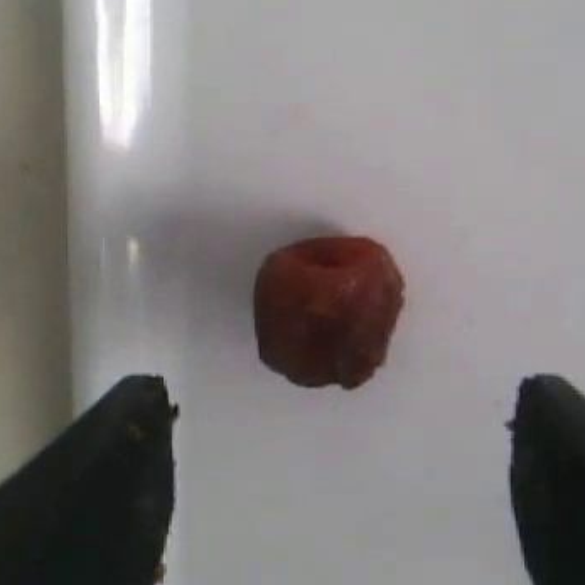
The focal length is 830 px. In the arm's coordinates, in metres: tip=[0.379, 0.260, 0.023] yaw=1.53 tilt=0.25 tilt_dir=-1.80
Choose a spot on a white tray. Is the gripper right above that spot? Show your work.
White tray: pixel (568, 64)
Going straight down, the gripper lands at: (371, 386)
Gap right in the image ≈ 0.026 m
Gap up in the image ≈ 0.050 m
Image right, in the arm's axes = (cos(yaw), sin(yaw)) = (cos(1.53), sin(1.53)) = (0.041, 0.999)
Image up, in the arm's axes = (-sin(yaw), cos(yaw)) = (-0.999, 0.041)
Move = gap right × image right + gap up × image up = 0.026 × (0.041, 0.999) + 0.050 × (-0.999, 0.041) = (-0.049, 0.028) m
Goal = tip + move = (0.379, 0.260) + (-0.049, 0.028) = (0.330, 0.288) m
Length of the move = √((-0.049)² + 0.028²) = 0.056 m
Lined up (within 0.02 m)? 0.056 ≥ 0.02, so no
